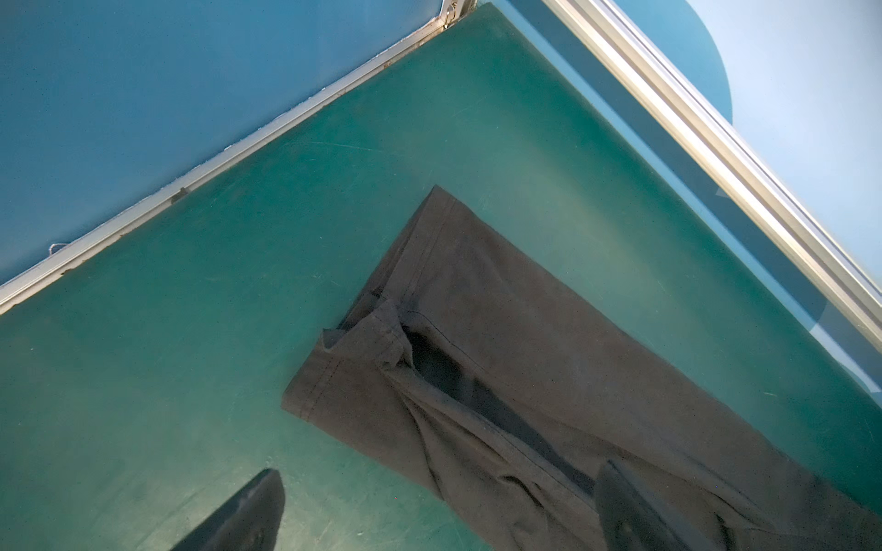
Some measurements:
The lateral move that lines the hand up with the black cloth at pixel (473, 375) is 34 mm right.
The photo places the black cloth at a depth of 263 mm.
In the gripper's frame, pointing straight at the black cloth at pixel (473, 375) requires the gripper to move down.
